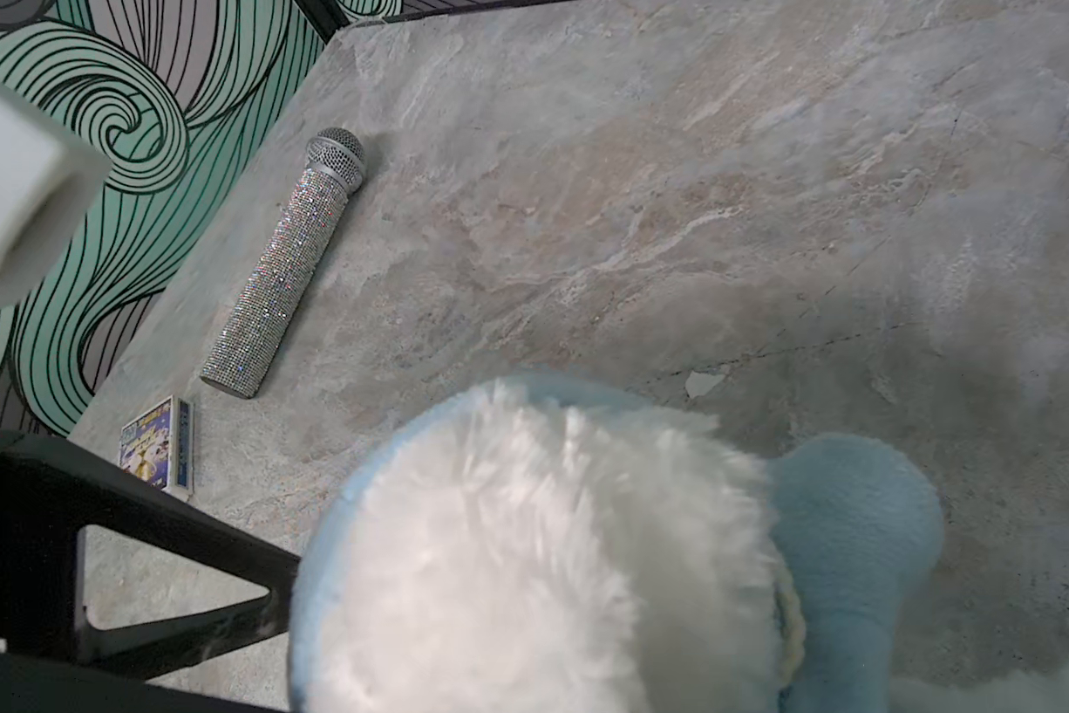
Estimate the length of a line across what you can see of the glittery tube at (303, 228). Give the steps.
Actual span ≈ 22.4 cm
Opposite edges: (225, 390), (349, 134)
Span in the image = √((349 - 225)² + (390 - 134)²) = 284 px
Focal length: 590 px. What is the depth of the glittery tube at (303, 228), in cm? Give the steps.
Distance from the camera = focal length × actual span / span in the image = 590 × 22.4 / 284 = 46.5 cm
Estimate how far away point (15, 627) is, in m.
0.142
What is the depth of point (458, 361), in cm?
39.5
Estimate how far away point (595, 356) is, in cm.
35.1
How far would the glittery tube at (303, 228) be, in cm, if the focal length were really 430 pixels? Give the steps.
Distance from the camera = focal length × actual span / span in the image = 430 × 22.4 / 284 = 33.9 cm
